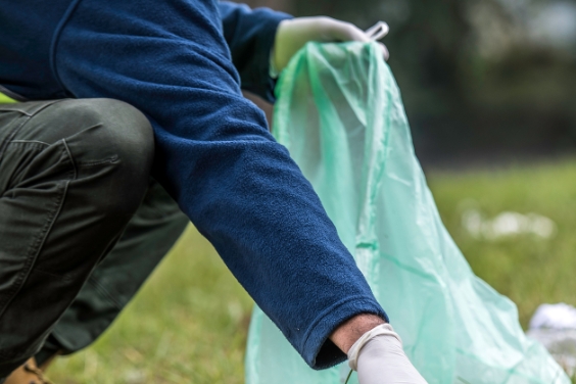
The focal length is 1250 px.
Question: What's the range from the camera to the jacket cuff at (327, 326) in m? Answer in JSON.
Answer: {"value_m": 1.24}

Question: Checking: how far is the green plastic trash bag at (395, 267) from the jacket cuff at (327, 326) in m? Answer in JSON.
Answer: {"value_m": 0.36}

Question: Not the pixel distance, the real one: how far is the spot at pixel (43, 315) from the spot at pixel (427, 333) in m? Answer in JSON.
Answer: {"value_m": 0.46}

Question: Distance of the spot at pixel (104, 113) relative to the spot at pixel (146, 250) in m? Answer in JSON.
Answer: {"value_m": 0.38}

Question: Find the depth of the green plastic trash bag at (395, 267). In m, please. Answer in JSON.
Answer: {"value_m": 1.59}

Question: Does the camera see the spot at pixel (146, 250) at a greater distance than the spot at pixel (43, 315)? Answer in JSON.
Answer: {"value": true}

